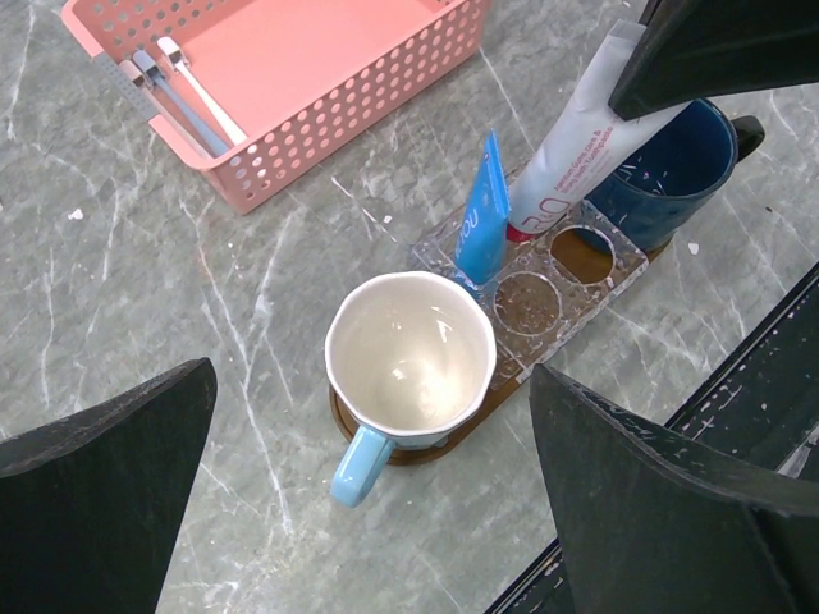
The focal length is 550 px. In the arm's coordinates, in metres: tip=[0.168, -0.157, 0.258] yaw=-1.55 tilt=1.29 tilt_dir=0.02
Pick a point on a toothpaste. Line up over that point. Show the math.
Toothpaste: at (483, 243)
Going straight down, the gripper lands at: (380, 446)
Error right in the image: about 0.053 m
Error up in the image: about 0.105 m
Image right, in the arm's axes = (cos(yaw), sin(yaw)) = (cos(-1.55), sin(-1.55)) = (0.021, -1.000)
Image up, in the arm's axes = (-sin(yaw), cos(yaw)) = (1.000, 0.021)
Move = error right * image right + error up * image up = 0.053 * (0.021, -1.000) + 0.105 * (1.000, 0.021) = (0.106, -0.051) m
Goal = tip + move = (0.168, -0.157) + (0.106, -0.051) = (0.274, -0.208) m
Length of the move = sqrt(0.106^2 + (-0.051)^2) = 0.118 m
Lined up to begin with (within 0.02 m)? 0.118 >= 0.02, so no
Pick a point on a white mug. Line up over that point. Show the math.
White mug: at (411, 338)
Going straight down, the gripper lands at: (380, 446)
Error right in the image: about 0.016 m
Error up in the image: about 0.069 m
Image right, in the arm's axes = (cos(yaw), sin(yaw)) = (cos(-1.55), sin(-1.55)) = (0.021, -1.000)
Image up, in the arm's axes = (-sin(yaw), cos(yaw)) = (1.000, 0.021)
Move = error right * image right + error up * image up = 0.016 * (0.021, -1.000) + 0.069 * (1.000, 0.021) = (0.069, -0.015) m
Goal = tip + move = (0.168, -0.157) + (0.069, -0.015) = (0.237, -0.172) m
Length of the move = sqrt(0.069^2 + (-0.015)^2) = 0.071 m
Lined up to begin with (within 0.02 m)? 0.071 >= 0.02, so no
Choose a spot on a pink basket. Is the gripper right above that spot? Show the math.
Pink basket: at (309, 67)
Going straight down, the gripper lands at: (380, 446)
Error right in the image: about -0.075 m
Error up in the image: about 0.360 m
Image right, in the arm's axes = (cos(yaw), sin(yaw)) = (cos(-1.55), sin(-1.55)) = (0.021, -1.000)
Image up, in the arm's axes = (-sin(yaw), cos(yaw)) = (1.000, 0.021)
Move = error right * image right + error up * image up = -0.075 * (0.021, -1.000) + 0.360 * (1.000, 0.021) = (0.358, 0.083) m
Goal = tip + move = (0.168, -0.157) + (0.358, 0.083) = (0.526, -0.074) m
Length of the move = sqrt(0.358^2 + 0.083^2) = 0.367 m
Lined up (within 0.02 m)? 0.367 >= 0.02, so no
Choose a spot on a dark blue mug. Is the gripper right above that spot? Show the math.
Dark blue mug: at (667, 179)
Going straight down, the gripper lands at: (380, 446)
Error right in the image: about 0.203 m
Error up in the image: about 0.202 m
Image right, in the arm's axes = (cos(yaw), sin(yaw)) = (cos(-1.55), sin(-1.55)) = (0.021, -1.000)
Image up, in the arm's axes = (-sin(yaw), cos(yaw)) = (1.000, 0.021)
Move = error right * image right + error up * image up = 0.203 * (0.021, -1.000) + 0.202 * (1.000, 0.021) = (0.206, -0.199) m
Goal = tip + move = (0.168, -0.157) + (0.206, -0.199) = (0.374, -0.356) m
Length of the move = sqrt(0.206^2 + (-0.199)^2) = 0.286 m
Lined up (within 0.02 m)? 0.286 >= 0.02, so no
